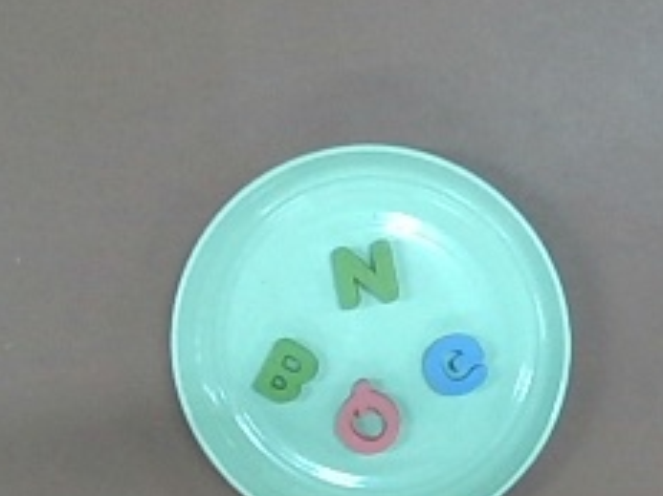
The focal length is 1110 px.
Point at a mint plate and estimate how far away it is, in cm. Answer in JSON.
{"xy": [242, 440], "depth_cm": 56.8}
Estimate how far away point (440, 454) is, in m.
0.58
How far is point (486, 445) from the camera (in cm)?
57.5
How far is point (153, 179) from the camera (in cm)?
56.3
